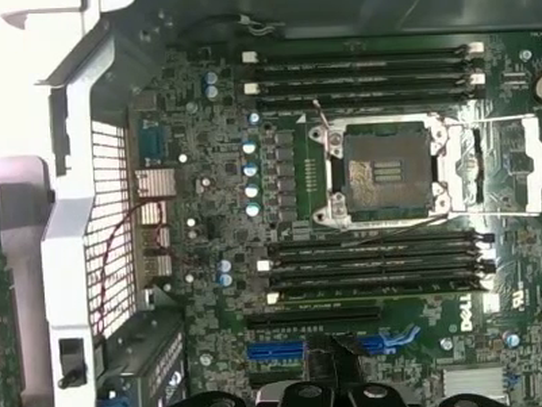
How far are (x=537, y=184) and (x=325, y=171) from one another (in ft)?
0.433

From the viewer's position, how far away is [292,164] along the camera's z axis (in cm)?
35.5

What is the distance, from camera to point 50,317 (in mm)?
215

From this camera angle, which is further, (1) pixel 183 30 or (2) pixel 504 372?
(2) pixel 504 372

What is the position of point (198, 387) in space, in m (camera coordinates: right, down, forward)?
(-0.049, 0.125, 0.369)

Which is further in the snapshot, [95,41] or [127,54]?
[127,54]

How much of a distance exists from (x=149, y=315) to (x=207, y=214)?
0.074 metres

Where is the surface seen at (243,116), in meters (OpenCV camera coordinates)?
(-0.018, -0.058, 0.355)

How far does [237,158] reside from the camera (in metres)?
0.358

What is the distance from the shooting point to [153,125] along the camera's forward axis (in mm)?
354

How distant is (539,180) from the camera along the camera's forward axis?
0.303 metres

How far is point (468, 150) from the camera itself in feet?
1.141

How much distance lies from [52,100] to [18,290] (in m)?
0.206

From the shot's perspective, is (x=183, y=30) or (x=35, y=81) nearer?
(x=35, y=81)

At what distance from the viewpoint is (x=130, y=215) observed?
32.6cm

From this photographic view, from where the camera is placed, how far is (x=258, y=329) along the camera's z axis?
0.360m

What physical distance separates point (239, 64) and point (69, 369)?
215 millimetres

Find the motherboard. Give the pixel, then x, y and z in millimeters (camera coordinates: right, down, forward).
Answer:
(216,168), at (-36, -24, 359)

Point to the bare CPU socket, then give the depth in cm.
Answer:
(383,173), 35.3 cm
